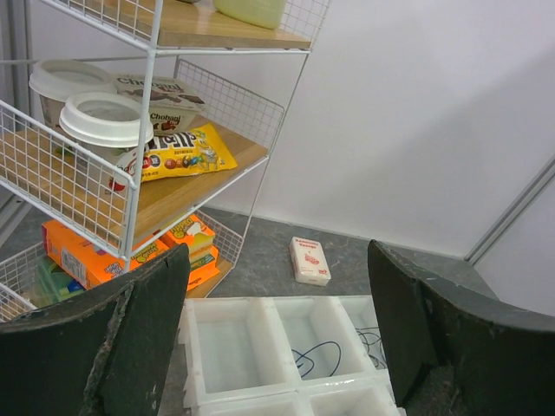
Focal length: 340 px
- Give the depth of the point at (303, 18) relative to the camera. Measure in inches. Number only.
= 24.0
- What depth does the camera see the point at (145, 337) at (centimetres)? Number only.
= 10.1
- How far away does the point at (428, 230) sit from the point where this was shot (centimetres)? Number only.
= 96.3
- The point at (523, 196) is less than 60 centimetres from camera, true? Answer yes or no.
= No
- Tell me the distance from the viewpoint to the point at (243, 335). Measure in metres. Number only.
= 0.532
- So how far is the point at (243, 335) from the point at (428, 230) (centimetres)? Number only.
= 65.7
